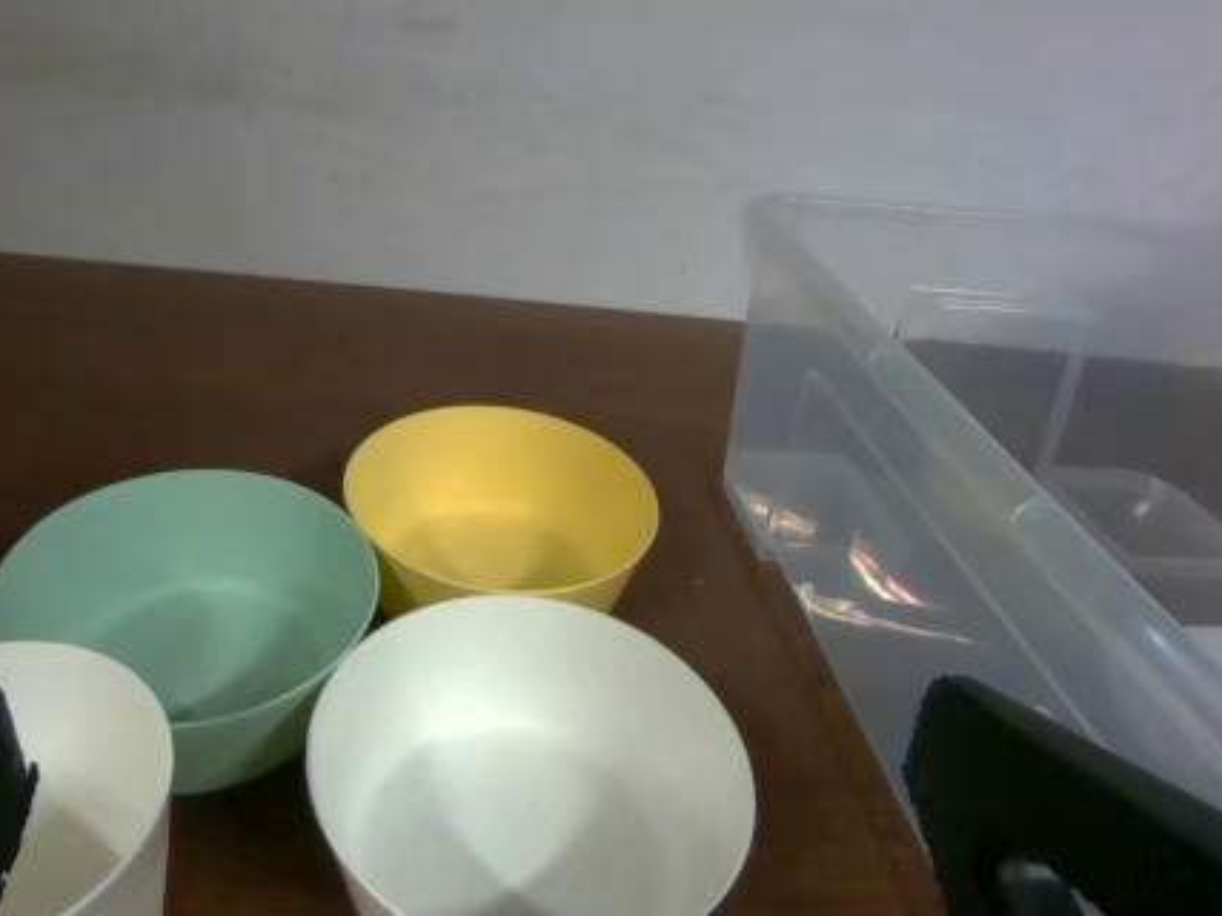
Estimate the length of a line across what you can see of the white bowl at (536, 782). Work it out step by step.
Physical span ≈ 11.6 cm
Edges: (307, 755), (745, 755)
Span in pixels = 745 - 307 = 438 px
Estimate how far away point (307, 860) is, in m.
0.267
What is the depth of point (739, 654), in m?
0.356
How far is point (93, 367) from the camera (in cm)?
49.7
